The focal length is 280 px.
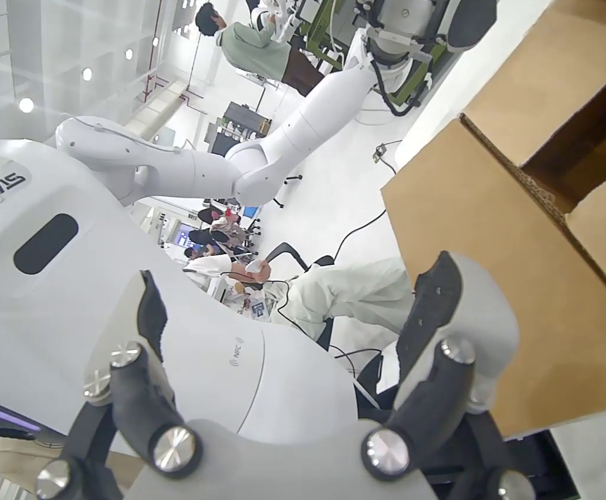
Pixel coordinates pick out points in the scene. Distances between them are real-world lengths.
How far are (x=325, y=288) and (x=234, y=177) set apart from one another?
0.473 m

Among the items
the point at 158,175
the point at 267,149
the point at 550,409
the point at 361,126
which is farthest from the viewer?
the point at 361,126

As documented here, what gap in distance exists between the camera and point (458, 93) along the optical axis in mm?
566

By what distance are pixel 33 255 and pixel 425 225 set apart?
1.195 feet

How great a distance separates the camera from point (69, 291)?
226 mm

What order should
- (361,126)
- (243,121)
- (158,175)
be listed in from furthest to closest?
(243,121), (361,126), (158,175)

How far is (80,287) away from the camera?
9.22 inches

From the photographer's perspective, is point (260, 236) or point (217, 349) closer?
point (217, 349)

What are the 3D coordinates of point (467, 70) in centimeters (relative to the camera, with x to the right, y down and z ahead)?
(32.8, -35.9, 55.6)

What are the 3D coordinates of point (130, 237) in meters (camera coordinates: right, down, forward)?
(-0.196, -0.013, 0.305)

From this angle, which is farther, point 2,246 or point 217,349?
point 217,349

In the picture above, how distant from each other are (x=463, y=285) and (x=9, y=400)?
309mm

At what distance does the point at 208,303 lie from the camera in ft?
1.218

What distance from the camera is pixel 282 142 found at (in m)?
0.540

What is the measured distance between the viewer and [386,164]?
1.953 m

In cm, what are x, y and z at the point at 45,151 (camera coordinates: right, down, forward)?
(-27.6, -10.6, 27.6)

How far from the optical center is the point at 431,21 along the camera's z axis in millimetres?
308

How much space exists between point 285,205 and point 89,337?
144.52 inches

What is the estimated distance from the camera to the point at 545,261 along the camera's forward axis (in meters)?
0.190

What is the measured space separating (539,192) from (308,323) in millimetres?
815

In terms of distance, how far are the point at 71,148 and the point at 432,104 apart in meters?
0.696

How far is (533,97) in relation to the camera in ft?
0.766

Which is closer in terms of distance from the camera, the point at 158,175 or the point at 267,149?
the point at 158,175
